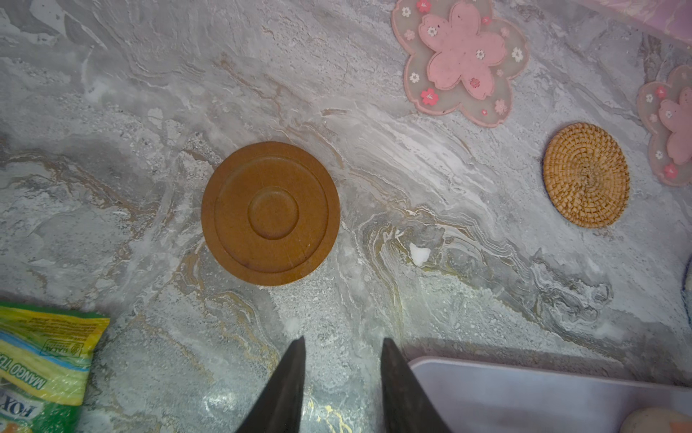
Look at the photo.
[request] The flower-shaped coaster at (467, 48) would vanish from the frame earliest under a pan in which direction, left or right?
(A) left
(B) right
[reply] A
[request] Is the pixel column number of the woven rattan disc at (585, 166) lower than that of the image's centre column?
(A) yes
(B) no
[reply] B
